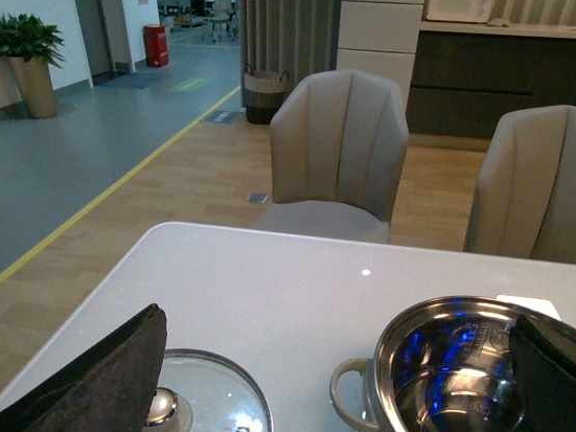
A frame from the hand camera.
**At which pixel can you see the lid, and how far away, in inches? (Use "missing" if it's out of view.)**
(199, 418), 17.9 inches

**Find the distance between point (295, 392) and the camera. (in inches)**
around 19.8 inches

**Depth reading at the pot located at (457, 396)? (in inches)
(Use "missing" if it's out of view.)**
around 17.0 inches

